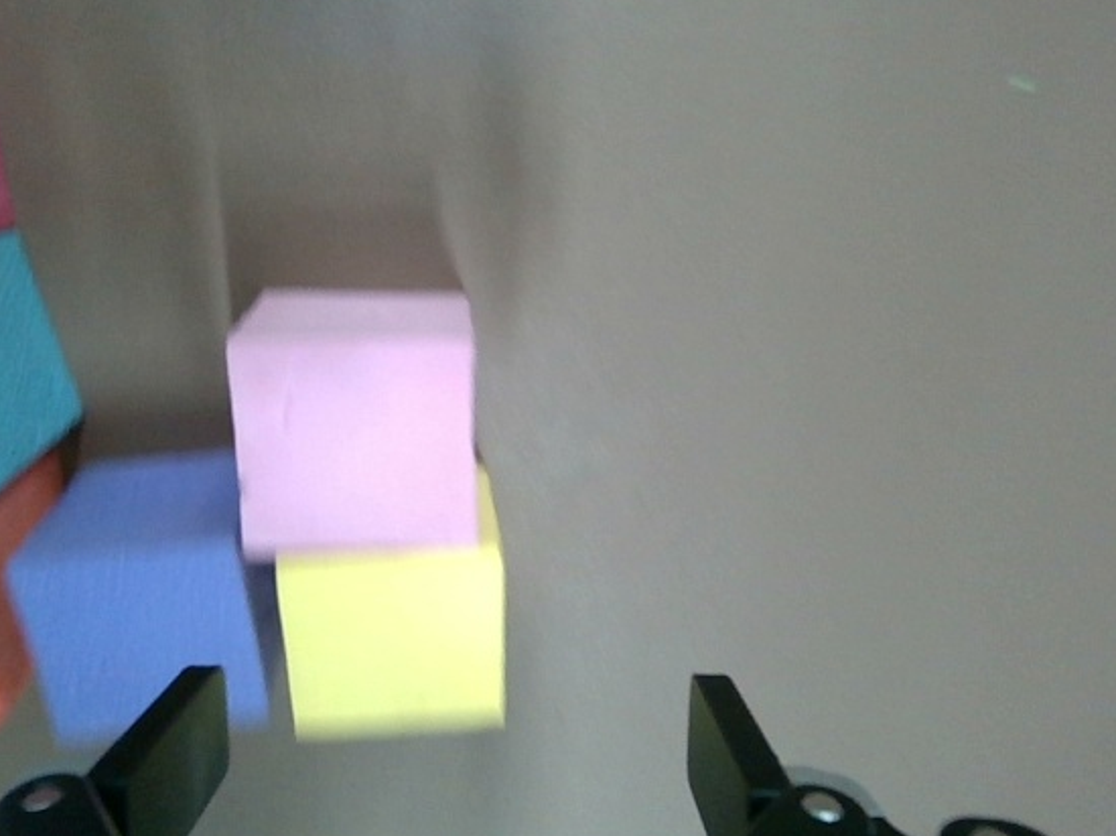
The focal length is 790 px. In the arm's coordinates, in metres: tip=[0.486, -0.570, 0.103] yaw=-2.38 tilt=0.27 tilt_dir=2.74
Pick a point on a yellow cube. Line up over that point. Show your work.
Yellow cube: at (392, 632)
Where the gripper would land: (448, 577)
Offset right in the picture ≈ -0.017 m
Offset up in the picture ≈ -0.016 m
Picture right, in the arm's axes = (cos(yaw), sin(yaw)) = (cos(-2.38), sin(-2.38)) = (-0.724, -0.690)
Picture up, in the arm's axes = (-sin(yaw), cos(yaw)) = (0.690, -0.724)
Move = offset right × picture right + offset up × picture up = -0.017 × (-0.724, -0.690) + (-0.016) × (0.690, -0.724) = (0.001, 0.023) m
New position = tip + move = (0.486, -0.570) + (0.001, 0.023) = (0.487, -0.547) m
Length of the move = √(0.001² + 0.023²) = 0.023 m
Lined up before moving (within 0.02 m)? 0.023 ≥ 0.02, so no
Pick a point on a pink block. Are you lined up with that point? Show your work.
Pink block: at (352, 382)
Where the gripper would land: (448, 577)
Offset right in the picture ≈ -0.021 m
Offset up in the picture ≈ 0.057 m
Picture right, in the arm's axes = (cos(yaw), sin(yaw)) = (cos(-2.38), sin(-2.38)) = (-0.724, -0.690)
Picture up, in the arm's axes = (-sin(yaw), cos(yaw)) = (0.690, -0.724)
Move = offset right × picture right + offset up × picture up = -0.021 × (-0.724, -0.690) + 0.057 × (0.690, -0.724) = (0.055, -0.027) m
New position = tip + move = (0.486, -0.570) + (0.055, -0.027) = (0.541, -0.597) m
Length of the move = √(0.055² + (-0.027)²) = 0.061 m
Lined up (within 0.02 m)? 0.061 ≥ 0.02, so no
